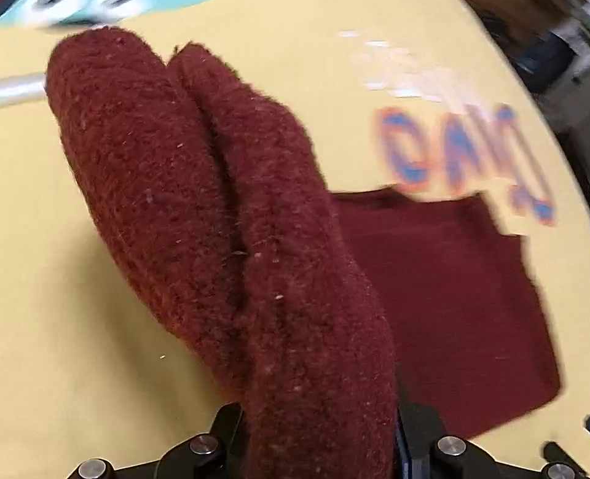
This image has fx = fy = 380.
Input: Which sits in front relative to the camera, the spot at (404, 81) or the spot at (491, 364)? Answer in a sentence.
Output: The spot at (491, 364) is closest.
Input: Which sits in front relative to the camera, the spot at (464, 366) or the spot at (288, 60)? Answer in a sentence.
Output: The spot at (464, 366) is closest.
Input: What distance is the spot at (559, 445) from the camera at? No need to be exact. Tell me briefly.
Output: Roughly 31 cm.
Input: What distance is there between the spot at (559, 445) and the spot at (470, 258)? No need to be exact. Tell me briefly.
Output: 27 cm or so.
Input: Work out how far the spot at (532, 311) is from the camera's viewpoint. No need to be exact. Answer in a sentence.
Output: I'd estimate 36 cm.
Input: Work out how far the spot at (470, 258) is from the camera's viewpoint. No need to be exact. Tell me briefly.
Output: Estimated at 34 cm.
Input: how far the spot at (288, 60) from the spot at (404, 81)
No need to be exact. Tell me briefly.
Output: Somewhere around 16 cm.
